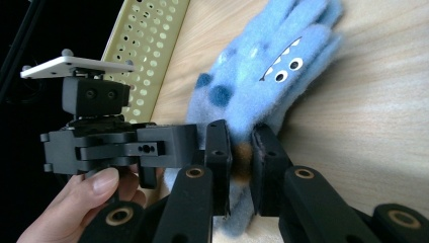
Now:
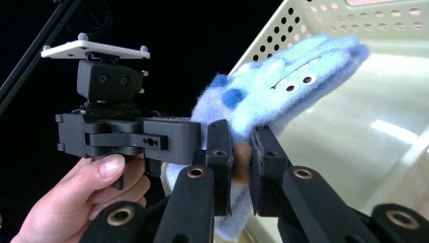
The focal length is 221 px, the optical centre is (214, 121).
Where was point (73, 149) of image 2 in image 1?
moved
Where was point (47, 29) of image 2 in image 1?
out of view
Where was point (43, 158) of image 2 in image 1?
[11, 222]
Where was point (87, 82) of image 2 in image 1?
moved
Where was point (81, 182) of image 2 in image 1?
moved
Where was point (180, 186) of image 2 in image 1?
on the gripper
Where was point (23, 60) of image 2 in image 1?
out of view
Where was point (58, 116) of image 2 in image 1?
moved
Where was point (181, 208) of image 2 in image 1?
on the gripper
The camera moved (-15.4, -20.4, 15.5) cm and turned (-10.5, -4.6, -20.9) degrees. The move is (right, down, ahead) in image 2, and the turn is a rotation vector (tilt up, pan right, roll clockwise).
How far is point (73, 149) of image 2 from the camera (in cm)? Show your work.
Match in image 1: it moved, so can't triangulate
Depth: about 15.4 cm
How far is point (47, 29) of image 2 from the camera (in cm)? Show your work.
Match in image 1: out of view, so can't triangulate
Depth: about 66.1 cm
